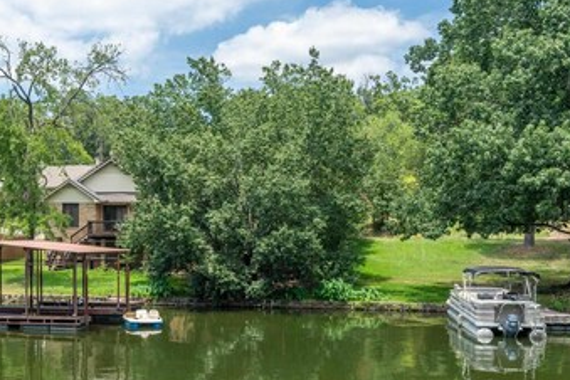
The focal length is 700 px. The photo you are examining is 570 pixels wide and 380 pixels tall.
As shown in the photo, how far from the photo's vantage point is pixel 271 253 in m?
29.8

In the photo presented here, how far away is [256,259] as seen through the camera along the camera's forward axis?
30214 millimetres

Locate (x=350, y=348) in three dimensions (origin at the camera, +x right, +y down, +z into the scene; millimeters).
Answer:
(1938, 4736, 20687)

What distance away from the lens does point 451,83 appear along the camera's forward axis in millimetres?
31363

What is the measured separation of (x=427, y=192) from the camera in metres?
31.9

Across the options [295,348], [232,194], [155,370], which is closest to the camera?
[155,370]

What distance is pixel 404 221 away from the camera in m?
32.3

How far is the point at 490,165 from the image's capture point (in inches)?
1130

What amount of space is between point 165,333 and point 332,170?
45.9 feet

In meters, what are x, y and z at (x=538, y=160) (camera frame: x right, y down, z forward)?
(9.40, -1.04, 26.89)

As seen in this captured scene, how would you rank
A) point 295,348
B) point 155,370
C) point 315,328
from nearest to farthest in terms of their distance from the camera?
point 155,370
point 295,348
point 315,328

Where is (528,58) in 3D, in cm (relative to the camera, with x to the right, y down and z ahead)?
(950, -511, 2862)

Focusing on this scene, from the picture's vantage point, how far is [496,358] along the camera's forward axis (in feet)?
63.7

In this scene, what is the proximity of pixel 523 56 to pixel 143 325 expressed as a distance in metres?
18.0

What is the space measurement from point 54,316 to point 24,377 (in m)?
7.95

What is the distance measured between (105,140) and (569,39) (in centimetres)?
5970

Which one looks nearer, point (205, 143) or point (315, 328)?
point (315, 328)

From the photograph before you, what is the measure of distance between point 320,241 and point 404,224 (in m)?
3.91

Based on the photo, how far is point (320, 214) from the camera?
105 ft

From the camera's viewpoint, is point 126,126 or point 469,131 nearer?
point 469,131

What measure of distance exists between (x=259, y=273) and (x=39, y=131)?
50.5ft

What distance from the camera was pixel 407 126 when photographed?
52971 mm

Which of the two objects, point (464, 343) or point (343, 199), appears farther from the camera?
point (343, 199)
